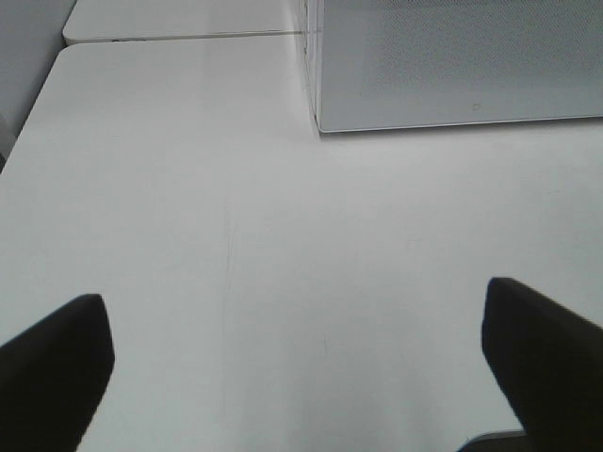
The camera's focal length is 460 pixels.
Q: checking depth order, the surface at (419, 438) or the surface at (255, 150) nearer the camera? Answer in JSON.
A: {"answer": "surface at (419, 438)"}
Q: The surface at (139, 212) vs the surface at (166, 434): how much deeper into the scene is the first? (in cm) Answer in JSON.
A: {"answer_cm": 14.0}
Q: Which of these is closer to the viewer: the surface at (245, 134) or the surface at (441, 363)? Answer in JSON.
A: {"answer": "surface at (441, 363)"}
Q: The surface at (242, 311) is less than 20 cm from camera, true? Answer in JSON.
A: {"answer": false}
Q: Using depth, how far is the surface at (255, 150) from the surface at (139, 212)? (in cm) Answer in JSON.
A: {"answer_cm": 14.5}
